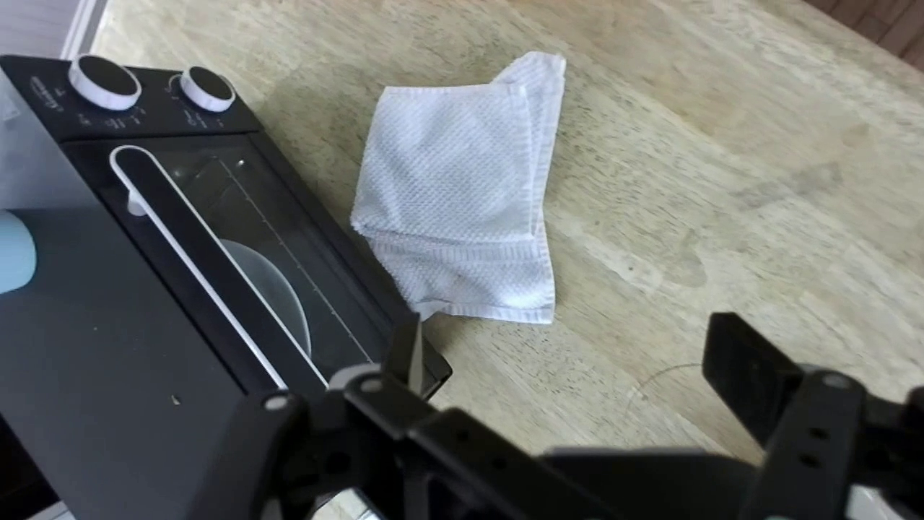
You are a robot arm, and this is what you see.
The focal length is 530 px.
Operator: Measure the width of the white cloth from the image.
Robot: 167 millimeters
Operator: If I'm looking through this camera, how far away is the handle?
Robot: Around 310 millimeters.
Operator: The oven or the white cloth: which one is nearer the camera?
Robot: Closer: the oven
